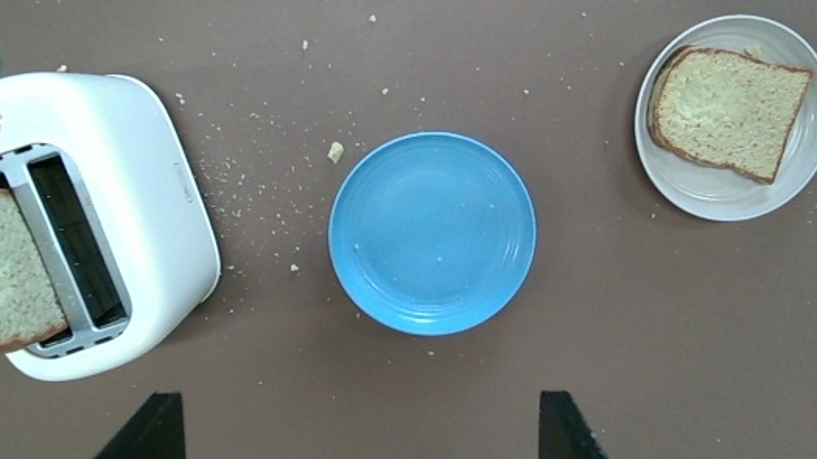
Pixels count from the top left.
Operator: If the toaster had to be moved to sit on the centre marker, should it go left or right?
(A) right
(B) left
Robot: A
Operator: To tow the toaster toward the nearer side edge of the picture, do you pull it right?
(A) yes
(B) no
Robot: B
